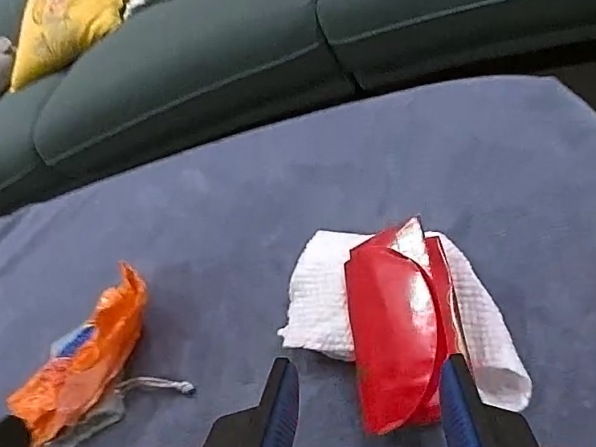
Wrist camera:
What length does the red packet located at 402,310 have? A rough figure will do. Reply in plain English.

Looks like 93 mm.

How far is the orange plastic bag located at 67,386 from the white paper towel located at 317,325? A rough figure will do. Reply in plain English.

Somewhere around 166 mm.

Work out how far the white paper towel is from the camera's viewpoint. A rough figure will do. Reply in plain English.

Depth: 256 mm.

